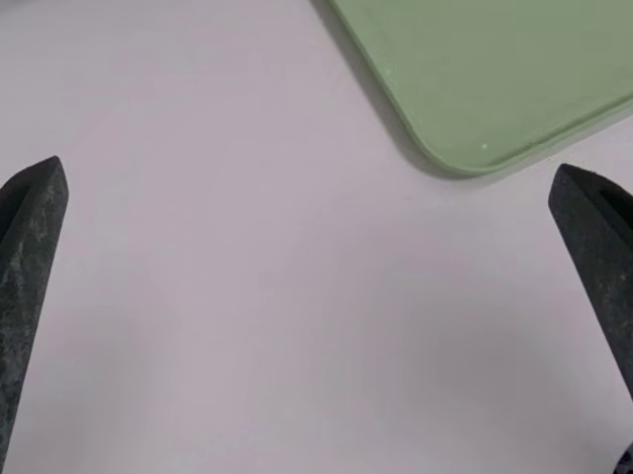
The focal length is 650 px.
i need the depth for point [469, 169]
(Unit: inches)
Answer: 14 inches.
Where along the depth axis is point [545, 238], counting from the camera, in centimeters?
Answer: 35 centimeters.
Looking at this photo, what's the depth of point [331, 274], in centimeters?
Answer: 34 centimeters.
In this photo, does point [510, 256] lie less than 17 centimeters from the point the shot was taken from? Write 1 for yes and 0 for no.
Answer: 0
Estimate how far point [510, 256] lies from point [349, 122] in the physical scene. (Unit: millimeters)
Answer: 111 millimeters.
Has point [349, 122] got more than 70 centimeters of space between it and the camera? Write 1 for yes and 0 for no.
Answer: 0
